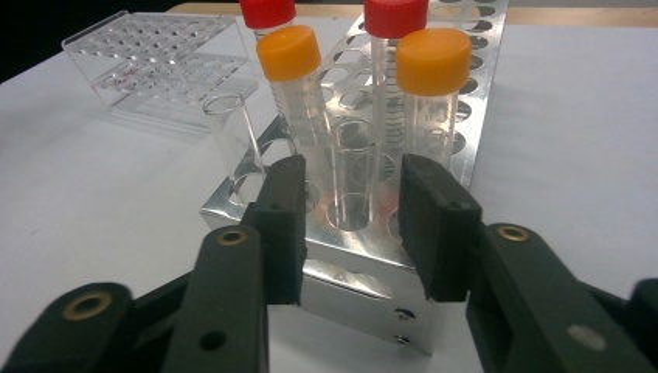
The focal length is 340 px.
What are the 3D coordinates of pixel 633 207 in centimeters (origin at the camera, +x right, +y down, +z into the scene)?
(17.7, 1.2, 19.4)

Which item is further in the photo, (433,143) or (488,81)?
(488,81)

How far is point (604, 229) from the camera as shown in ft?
0.615

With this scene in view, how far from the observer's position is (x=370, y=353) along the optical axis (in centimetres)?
16.1

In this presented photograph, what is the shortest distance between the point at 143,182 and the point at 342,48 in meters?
0.191

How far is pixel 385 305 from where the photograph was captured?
0.446 feet

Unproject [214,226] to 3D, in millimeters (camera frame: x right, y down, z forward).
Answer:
(-49, 17, 146)

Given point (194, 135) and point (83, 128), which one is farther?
point (83, 128)

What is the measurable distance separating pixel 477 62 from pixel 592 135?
122 mm

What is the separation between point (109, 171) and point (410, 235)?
29.3cm

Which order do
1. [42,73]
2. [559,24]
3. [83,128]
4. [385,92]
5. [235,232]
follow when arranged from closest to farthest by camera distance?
[235,232] → [385,92] → [83,128] → [559,24] → [42,73]

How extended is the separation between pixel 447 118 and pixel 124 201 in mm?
254

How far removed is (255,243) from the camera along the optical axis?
6.9 centimetres

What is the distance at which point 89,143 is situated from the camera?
0.329m

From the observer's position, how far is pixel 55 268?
0.227 m

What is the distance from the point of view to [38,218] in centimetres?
26.4

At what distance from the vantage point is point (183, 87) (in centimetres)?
29.6

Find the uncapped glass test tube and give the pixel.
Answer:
[353, 176]
